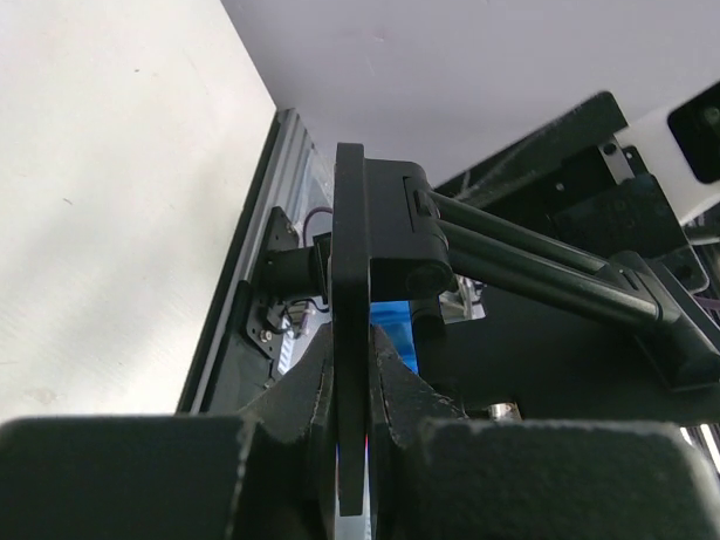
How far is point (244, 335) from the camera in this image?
0.50 metres

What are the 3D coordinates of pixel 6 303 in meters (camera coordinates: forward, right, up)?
(0.270, -0.211, -0.020)

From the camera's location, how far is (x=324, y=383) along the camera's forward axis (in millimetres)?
93

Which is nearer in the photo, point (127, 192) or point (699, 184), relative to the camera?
point (699, 184)

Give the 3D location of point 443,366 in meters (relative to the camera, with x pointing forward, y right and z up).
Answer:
(0.164, 0.030, -0.034)

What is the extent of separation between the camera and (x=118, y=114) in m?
0.38

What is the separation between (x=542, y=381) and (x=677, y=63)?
2.425 feet

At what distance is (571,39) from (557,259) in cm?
63.9

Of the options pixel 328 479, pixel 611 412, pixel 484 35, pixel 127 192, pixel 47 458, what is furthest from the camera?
pixel 484 35

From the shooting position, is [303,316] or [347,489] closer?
[347,489]

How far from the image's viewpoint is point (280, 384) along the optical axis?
0.304ft

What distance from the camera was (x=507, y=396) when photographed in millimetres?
152

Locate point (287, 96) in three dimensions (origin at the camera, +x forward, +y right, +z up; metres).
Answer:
(0.722, -0.114, 0.271)

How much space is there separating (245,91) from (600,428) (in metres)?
0.64

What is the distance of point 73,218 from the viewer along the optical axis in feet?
1.06

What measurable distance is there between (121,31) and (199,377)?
1.033 feet

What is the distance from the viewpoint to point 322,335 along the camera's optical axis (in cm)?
12.8

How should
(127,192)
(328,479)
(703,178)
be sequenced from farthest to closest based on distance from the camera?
(127,192) > (703,178) > (328,479)

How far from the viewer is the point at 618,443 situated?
0.03 meters

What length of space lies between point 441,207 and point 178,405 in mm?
349

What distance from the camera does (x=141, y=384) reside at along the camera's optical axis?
35.9 centimetres

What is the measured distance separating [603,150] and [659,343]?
4.70 inches

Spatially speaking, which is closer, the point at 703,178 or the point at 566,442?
the point at 566,442
